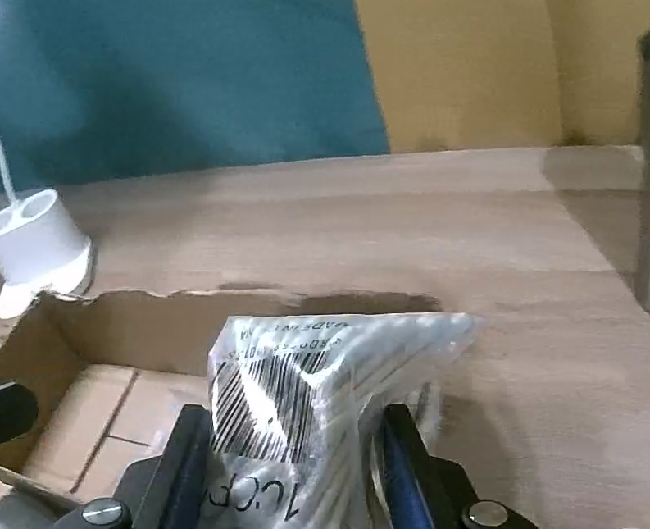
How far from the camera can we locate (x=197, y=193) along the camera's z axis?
0.49 metres

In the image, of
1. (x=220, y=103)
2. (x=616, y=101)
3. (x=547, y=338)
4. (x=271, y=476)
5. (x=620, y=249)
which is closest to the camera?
(x=271, y=476)

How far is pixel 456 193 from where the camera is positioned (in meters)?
0.40

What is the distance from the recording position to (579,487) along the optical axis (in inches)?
7.69

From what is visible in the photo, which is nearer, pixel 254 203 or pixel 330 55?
pixel 330 55

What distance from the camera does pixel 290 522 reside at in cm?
9.4

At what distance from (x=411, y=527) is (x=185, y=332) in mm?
214

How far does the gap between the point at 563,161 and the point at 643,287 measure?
172mm

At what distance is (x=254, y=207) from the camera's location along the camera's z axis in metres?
0.45

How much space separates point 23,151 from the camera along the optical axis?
563mm

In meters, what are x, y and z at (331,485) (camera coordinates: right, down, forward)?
(0.002, 0.044, 0.095)

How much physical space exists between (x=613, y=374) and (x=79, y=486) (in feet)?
1.01

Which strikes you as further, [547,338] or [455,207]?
[455,207]

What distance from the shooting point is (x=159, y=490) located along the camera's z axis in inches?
3.27

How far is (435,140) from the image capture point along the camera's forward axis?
1.460 feet

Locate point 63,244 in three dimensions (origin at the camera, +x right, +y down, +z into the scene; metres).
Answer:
(-0.237, -0.020, 0.415)

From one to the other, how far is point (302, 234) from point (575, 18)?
0.932 ft

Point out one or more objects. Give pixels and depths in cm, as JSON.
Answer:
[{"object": "floppy cotton swab bag", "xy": [325, 404], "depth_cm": 10.2}]
